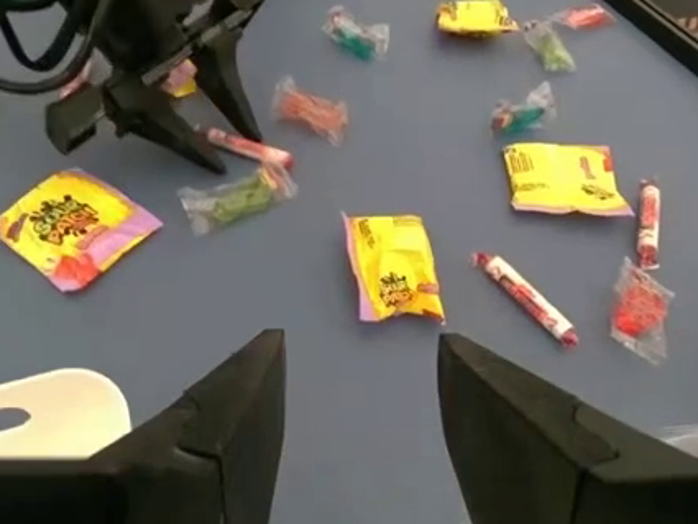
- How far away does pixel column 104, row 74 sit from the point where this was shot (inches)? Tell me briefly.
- About 14.6 inches from the camera.
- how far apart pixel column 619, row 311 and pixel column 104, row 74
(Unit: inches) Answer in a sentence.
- It's about 15.0 inches.
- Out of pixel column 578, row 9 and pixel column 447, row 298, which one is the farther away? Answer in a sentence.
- Pixel column 578, row 9 is more distant.
